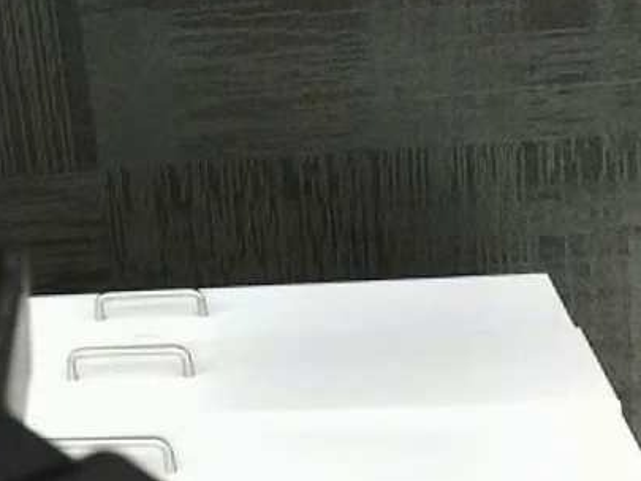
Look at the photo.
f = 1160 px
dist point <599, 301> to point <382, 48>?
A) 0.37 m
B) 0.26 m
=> A
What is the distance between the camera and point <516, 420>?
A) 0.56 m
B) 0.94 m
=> B
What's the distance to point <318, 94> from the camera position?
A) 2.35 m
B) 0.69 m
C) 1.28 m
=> C
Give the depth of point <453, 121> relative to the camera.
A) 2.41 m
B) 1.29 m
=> B
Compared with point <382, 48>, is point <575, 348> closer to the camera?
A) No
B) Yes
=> B
